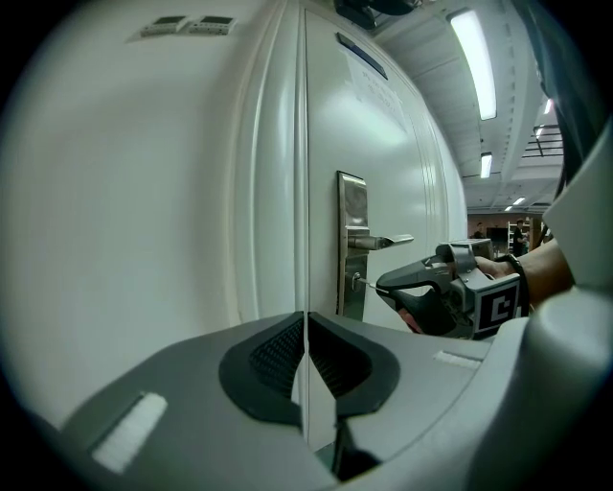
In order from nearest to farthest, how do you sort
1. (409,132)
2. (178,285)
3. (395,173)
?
(178,285), (395,173), (409,132)

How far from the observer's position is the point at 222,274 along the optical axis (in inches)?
5.70

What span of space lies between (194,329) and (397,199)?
19.16 inches

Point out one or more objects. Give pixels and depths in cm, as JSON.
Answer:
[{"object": "handle", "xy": [384, 242], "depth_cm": 20.5}, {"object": "key", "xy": [366, 281], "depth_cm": 26.7}]

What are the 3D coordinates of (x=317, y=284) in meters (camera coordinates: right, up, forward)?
(0.017, -0.063, 0.223)

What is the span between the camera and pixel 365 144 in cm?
27.1

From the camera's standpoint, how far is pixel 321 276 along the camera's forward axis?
22.7 centimetres

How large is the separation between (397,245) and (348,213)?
99mm

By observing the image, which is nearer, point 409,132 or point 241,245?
point 241,245

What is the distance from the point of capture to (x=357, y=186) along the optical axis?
0.812ft

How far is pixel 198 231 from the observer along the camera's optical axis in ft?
0.438

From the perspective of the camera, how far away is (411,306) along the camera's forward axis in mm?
148

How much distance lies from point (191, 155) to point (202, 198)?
5.3 cm

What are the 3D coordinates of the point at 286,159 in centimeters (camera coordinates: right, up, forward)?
(-2.6, 11.1, 17.4)

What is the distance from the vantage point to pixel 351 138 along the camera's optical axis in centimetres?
24.8

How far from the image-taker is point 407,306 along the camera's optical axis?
15.0 centimetres

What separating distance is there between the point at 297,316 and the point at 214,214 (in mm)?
132

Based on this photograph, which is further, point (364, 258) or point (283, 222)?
point (364, 258)
